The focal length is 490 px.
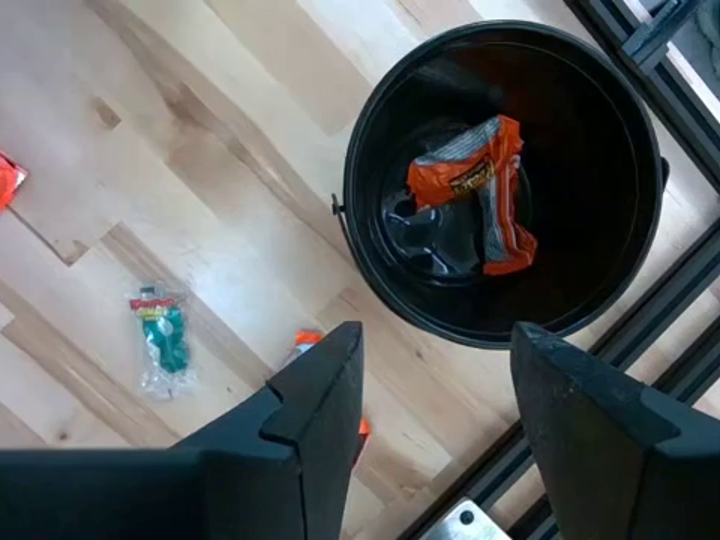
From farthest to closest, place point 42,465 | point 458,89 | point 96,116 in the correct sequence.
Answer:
point 96,116 → point 458,89 → point 42,465

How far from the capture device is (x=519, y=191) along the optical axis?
32.1 cm

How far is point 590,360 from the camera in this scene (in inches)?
3.25

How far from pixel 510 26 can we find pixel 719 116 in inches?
8.98

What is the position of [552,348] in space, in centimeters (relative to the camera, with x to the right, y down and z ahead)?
(3.6, 1.5, 8.8)

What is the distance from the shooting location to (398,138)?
0.308m

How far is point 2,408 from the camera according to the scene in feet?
1.060

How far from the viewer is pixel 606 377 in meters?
0.076

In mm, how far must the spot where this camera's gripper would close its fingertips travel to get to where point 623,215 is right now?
173

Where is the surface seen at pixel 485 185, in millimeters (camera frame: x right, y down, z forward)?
(79, -53, 300)

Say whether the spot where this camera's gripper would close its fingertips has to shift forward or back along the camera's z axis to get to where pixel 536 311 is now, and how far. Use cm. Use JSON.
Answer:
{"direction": "forward", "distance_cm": 13.7}

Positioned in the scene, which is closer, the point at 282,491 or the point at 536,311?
the point at 282,491

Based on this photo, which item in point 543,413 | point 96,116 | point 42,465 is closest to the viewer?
point 42,465

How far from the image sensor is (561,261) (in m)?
0.274

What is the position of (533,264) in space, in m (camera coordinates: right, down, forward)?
(0.109, -0.003, 0.297)

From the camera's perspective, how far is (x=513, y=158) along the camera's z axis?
29.7cm

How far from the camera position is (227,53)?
1.035 feet

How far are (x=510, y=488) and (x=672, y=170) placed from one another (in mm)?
254

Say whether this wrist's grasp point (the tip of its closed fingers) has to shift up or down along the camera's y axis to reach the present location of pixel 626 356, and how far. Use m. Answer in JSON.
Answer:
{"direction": "down", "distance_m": 0.042}

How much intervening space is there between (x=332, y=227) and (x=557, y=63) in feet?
0.543

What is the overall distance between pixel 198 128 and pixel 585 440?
0.304 m

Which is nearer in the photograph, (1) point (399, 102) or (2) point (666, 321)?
(1) point (399, 102)

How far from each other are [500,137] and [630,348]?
0.564 ft

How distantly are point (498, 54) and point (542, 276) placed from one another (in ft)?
0.421

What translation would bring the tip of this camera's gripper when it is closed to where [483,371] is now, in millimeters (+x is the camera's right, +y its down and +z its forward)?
(66, 52, 224)

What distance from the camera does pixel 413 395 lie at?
331mm

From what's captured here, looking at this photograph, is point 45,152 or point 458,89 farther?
point 45,152
